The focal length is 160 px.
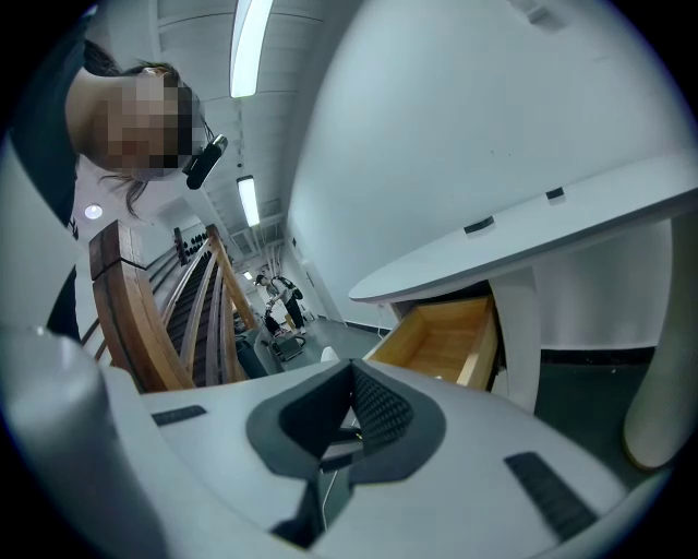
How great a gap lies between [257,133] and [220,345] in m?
2.284

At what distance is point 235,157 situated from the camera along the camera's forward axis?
1572 millimetres

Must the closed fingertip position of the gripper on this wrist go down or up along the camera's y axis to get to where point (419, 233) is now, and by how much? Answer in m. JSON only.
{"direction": "up", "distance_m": 0.305}

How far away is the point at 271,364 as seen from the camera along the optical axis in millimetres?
1699

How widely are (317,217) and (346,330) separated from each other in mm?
1777

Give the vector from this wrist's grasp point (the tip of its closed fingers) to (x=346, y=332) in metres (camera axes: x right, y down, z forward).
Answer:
(-0.070, 0.832, 2.428)

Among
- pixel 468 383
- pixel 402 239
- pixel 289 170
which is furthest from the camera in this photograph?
pixel 289 170

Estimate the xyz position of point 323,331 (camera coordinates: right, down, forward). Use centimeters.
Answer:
(-54.0, 106.4, 309.2)

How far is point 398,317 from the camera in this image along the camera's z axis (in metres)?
0.459

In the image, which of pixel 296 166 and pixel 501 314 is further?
pixel 296 166

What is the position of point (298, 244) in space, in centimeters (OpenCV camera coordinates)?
(-103.0, -63.5, 310.0)

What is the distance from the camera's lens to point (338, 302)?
2.650 meters

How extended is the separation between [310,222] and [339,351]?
1.786m

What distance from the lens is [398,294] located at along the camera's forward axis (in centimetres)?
23.9

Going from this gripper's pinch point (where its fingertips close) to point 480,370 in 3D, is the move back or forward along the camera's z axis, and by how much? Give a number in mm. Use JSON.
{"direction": "forward", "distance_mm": 92}

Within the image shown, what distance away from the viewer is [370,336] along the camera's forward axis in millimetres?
2040

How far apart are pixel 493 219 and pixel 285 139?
2454mm

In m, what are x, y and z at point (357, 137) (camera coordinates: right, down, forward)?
(0.040, -0.935, 0.912)

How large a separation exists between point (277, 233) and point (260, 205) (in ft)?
3.693

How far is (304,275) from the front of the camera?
3.674 m

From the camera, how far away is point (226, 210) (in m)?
2.371

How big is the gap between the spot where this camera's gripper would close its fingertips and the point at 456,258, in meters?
0.233

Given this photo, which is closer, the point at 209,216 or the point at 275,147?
the point at 275,147

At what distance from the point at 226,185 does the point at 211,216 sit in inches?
22.69

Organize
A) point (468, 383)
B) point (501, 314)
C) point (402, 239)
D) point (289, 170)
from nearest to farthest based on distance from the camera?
point (468, 383) < point (501, 314) < point (402, 239) < point (289, 170)

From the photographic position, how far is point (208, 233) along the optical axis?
6.827 feet

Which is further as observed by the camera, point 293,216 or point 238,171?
point 293,216
